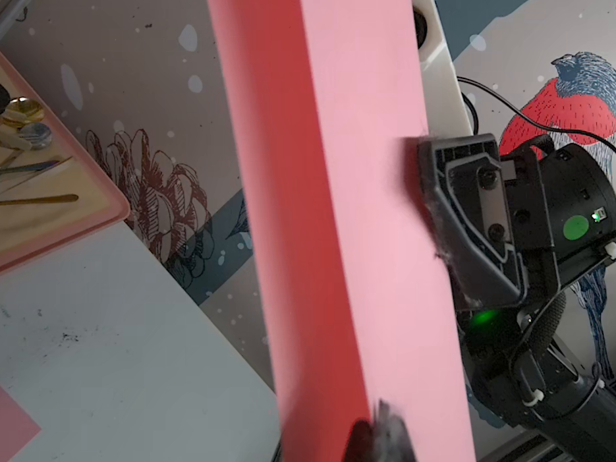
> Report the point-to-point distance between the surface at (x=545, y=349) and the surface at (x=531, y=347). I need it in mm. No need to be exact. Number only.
14
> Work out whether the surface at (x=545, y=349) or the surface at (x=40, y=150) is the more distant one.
surface at (x=40, y=150)
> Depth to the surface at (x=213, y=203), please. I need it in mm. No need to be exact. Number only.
725
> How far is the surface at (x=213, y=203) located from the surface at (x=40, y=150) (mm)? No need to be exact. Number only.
230
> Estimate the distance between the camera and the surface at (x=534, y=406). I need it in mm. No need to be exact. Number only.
264
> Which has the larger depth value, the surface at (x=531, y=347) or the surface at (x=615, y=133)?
surface at (x=615, y=133)
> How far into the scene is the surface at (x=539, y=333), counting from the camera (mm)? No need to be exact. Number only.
254
